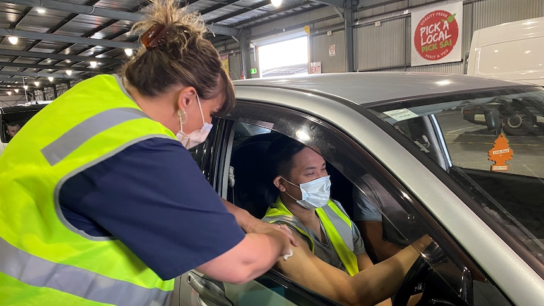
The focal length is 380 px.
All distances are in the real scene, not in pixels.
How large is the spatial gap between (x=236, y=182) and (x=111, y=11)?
9300 millimetres

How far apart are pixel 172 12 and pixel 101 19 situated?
1164 cm

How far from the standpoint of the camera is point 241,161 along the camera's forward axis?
193 cm

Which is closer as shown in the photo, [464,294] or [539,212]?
[464,294]

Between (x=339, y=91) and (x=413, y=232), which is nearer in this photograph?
(x=413, y=232)

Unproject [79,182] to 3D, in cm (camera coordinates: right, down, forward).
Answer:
(-39, 6, 76)

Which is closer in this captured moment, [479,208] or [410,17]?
[479,208]

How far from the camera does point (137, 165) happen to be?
76cm

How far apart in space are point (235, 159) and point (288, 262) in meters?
0.75

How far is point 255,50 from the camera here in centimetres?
1355

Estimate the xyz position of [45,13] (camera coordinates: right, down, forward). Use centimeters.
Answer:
(-608, -374, 1016)

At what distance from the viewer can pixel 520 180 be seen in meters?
1.78

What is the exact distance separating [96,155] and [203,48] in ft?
1.48

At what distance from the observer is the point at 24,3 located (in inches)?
321

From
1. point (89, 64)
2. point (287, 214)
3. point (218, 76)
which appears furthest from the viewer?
point (89, 64)

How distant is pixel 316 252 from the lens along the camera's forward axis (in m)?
1.46

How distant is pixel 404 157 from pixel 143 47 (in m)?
0.80

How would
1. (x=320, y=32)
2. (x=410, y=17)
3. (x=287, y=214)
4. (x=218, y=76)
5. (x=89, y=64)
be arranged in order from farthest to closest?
(x=89, y=64), (x=320, y=32), (x=410, y=17), (x=287, y=214), (x=218, y=76)

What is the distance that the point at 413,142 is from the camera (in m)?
1.01

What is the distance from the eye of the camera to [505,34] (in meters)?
5.73

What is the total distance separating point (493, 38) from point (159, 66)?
634 centimetres

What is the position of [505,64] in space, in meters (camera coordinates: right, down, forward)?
(3.55, -1.35, 5.76)

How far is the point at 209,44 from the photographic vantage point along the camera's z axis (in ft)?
3.62
